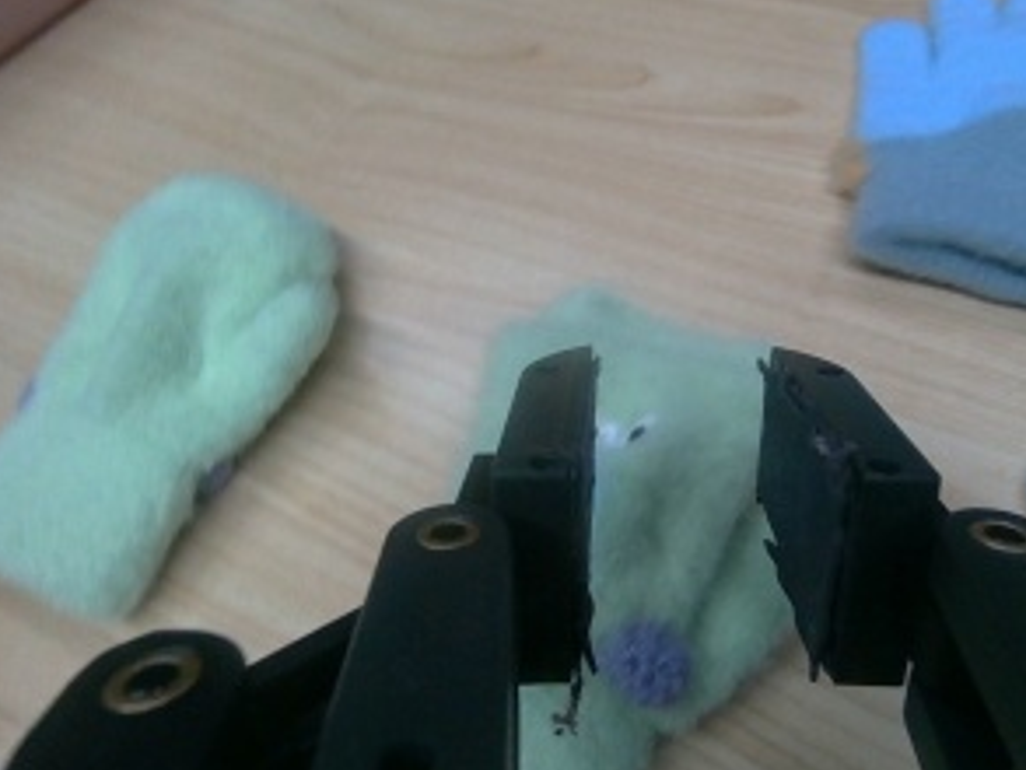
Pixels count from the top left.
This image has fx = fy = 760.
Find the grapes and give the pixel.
not found
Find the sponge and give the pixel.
not in the image
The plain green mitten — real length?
11 centimetres
